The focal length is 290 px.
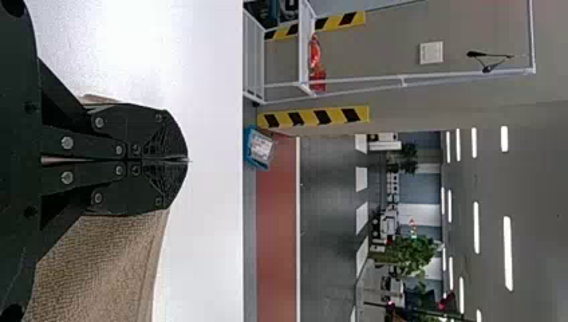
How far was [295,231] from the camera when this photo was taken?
2.903 metres

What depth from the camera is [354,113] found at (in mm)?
1854

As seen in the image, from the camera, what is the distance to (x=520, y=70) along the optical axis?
1.320 meters

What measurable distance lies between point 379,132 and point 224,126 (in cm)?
220.5

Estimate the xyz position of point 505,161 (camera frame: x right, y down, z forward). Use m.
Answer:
(3.933, 0.033, 5.100)

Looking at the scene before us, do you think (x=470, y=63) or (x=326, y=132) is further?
(x=326, y=132)

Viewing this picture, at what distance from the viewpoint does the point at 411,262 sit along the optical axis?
792.3cm

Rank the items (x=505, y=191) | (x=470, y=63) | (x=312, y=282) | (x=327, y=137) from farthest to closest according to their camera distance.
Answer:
1. (x=505, y=191)
2. (x=327, y=137)
3. (x=312, y=282)
4. (x=470, y=63)

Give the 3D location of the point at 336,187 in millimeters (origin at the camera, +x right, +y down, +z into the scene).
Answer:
(838, 435, 4619)

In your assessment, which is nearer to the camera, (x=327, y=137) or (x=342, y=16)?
(x=342, y=16)

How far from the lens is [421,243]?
8394mm

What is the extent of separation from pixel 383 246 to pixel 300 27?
322.42 inches

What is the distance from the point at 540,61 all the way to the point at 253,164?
1707mm

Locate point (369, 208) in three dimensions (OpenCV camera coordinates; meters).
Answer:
(2.439, 1.403, 8.333)

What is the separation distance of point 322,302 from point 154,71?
4.023 m

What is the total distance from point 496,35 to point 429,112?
51.5cm

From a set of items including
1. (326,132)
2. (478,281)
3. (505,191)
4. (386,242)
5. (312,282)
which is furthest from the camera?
(386,242)

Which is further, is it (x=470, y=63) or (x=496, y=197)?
(x=496, y=197)

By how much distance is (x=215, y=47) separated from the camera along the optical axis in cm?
34.8

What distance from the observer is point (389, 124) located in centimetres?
203.7

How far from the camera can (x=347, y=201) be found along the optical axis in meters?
5.426

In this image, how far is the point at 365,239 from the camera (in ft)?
24.188

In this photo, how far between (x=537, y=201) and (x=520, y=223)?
2.578 ft
